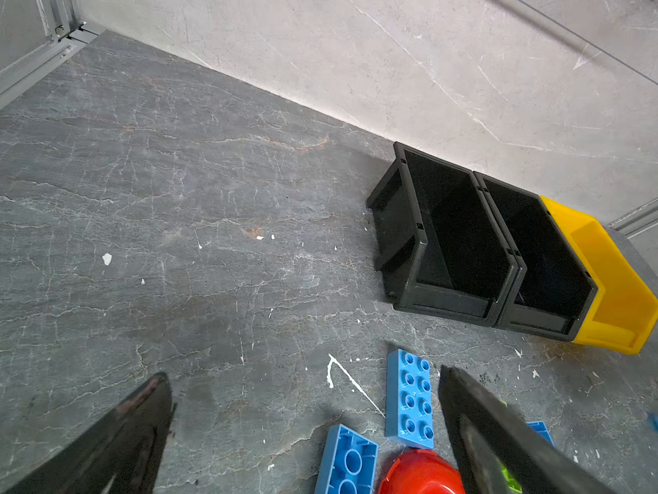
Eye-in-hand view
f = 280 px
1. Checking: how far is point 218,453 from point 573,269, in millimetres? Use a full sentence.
The real-world distance between point 218,453 and point 573,269 is approximately 414 millimetres.
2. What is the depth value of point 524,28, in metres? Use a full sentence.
Along the camera's viewing axis, point 524,28 is 0.415 metres out.
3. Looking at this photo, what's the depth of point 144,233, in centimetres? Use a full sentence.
Point 144,233 sits 23.7 centimetres from the camera.
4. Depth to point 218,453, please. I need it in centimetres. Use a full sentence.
The z-distance from the camera to point 218,453 is 18.5 centimetres.
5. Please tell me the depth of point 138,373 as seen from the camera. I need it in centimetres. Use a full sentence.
Along the camera's viewing axis, point 138,373 is 18.7 centimetres out.
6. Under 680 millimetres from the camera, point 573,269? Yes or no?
Yes.
